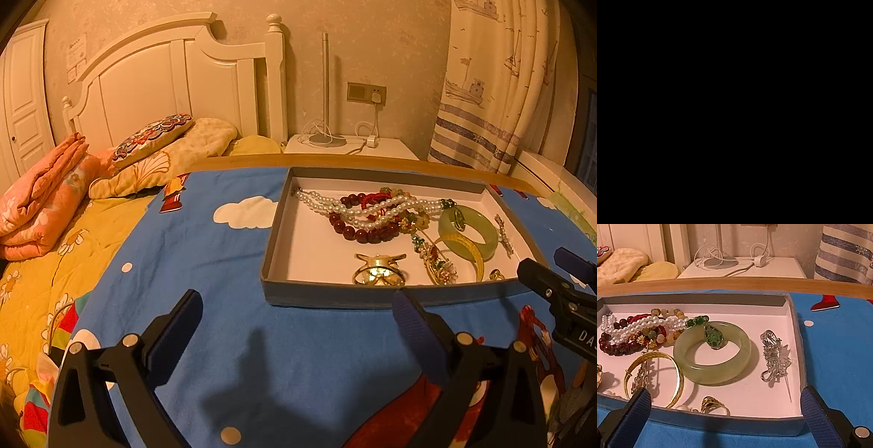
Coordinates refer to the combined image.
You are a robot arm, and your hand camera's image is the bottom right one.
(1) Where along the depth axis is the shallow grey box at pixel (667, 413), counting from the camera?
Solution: 13.9 centimeters.
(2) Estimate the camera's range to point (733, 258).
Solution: Roughly 94.8 centimeters.
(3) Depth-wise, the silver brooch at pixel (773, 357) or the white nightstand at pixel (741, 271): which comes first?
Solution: It looks like the silver brooch is nearer.
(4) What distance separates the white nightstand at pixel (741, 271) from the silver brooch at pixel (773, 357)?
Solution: Around 68.0 centimeters.
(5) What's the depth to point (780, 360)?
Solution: Around 20.0 centimeters.
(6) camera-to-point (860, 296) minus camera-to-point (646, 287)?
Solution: I'd say -6.8 centimeters.
